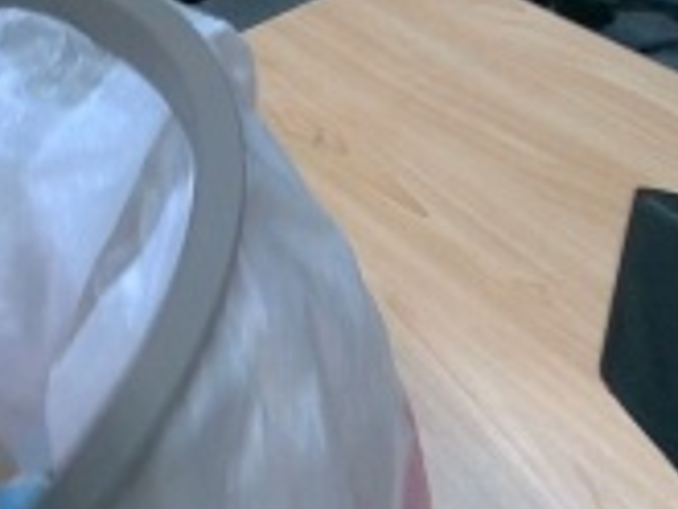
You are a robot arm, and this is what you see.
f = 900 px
From the camera's point of view, is pixel column 211, row 498 more than 5 centimeters away? Return a boolean.
True

how much farther is pixel column 375, row 170 compared to pixel column 55, row 34
Answer in centimeters.
33.8 centimeters.

Camera-to-pixel column 626, row 18 range (centimeters)?
169.5 centimeters.

Say whether pixel column 614, row 207 is located less than 30 centimeters from the camera that shot this. Return a boolean.
False

